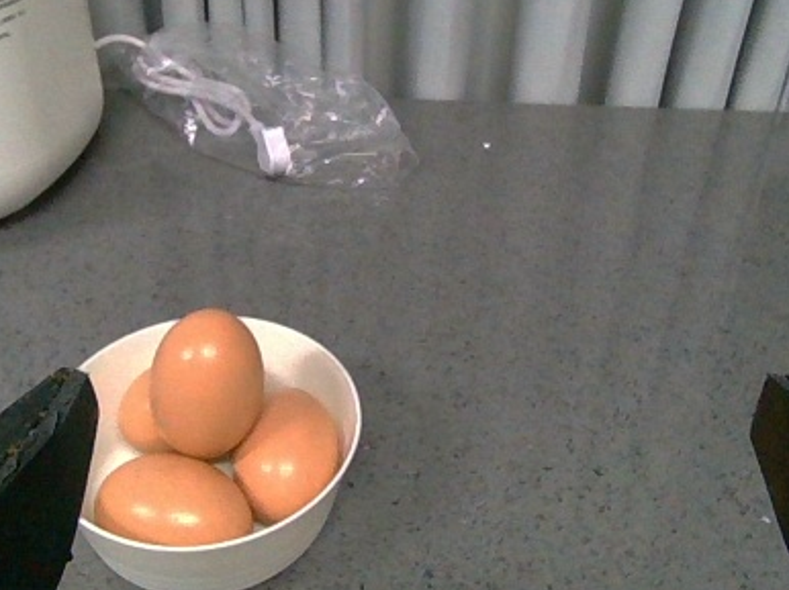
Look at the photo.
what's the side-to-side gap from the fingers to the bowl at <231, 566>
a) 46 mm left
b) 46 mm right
a) 46 mm left
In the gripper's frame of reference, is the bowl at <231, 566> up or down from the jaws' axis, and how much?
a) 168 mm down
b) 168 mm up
a) 168 mm down
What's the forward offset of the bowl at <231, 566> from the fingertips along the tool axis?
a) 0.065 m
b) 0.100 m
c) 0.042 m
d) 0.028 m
b) 0.100 m
